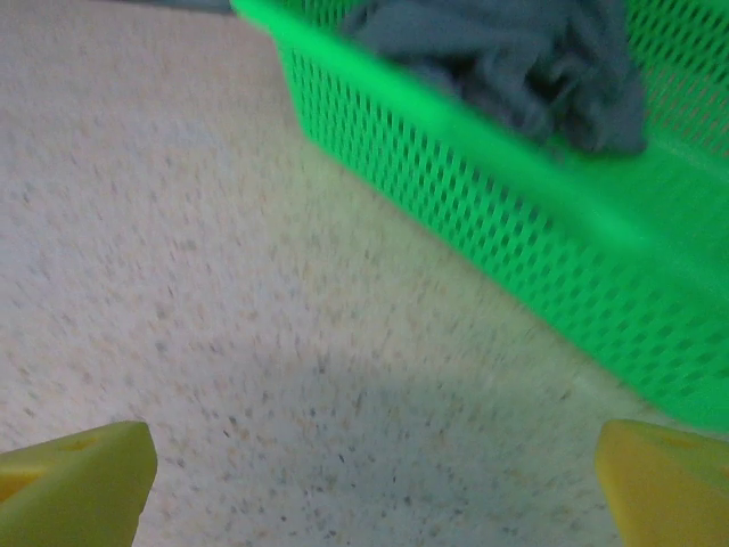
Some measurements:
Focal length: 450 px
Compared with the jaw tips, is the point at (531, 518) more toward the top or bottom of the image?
bottom
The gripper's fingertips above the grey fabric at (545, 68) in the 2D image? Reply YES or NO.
NO
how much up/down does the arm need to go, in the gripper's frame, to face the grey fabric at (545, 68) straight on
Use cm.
6.7 cm up
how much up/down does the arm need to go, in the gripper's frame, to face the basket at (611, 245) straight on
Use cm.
2.1 cm up
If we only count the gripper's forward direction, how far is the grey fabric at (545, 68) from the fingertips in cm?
roughly 23.6 cm
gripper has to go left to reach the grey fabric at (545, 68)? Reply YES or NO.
NO
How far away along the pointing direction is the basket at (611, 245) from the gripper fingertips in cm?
roughly 5.7 cm
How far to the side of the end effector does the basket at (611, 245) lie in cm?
7.3 cm to the right
